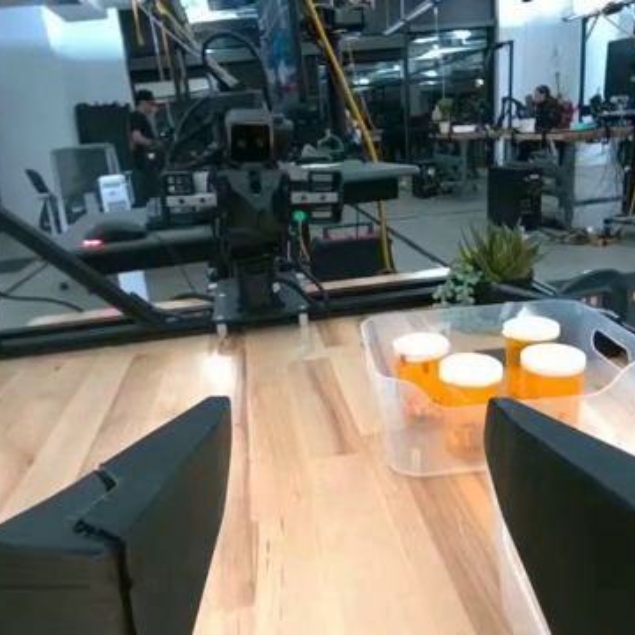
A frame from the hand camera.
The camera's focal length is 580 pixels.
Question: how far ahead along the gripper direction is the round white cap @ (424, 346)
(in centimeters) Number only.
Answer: 33.2

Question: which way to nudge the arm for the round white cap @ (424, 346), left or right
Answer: right

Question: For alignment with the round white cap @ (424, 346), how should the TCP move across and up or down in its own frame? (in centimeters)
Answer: right 7.7, down 12.6

